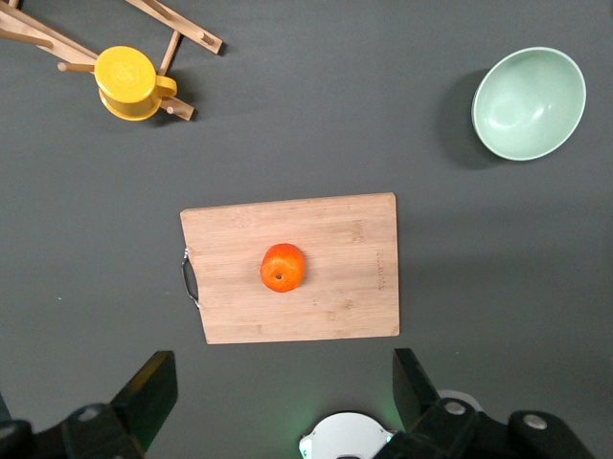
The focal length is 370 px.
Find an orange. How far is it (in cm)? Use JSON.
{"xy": [282, 268], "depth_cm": 53.3}
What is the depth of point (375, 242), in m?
0.568
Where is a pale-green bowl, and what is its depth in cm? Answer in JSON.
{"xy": [529, 102], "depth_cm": 49.9}
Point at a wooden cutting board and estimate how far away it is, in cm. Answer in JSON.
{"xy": [346, 298], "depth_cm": 59.9}
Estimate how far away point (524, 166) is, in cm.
53.4
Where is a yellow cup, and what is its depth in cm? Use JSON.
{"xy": [130, 90], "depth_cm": 44.1}
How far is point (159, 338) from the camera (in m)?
0.655
